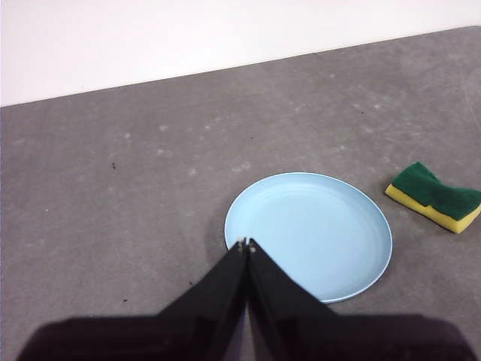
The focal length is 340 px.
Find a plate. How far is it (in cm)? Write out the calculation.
Pixel: (316, 225)
Endpoints: (244, 190), (383, 270)
Apparent size = sqrt((383 - 244)**2 + (270 - 190)**2) = 160 px
True size ~ 19.7 cm
Depth = focal length * true size / apparent size = 340 * 19.7 / 160 = 41.9 cm
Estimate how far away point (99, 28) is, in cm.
66.8
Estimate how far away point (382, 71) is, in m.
0.779
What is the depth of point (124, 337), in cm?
5.3
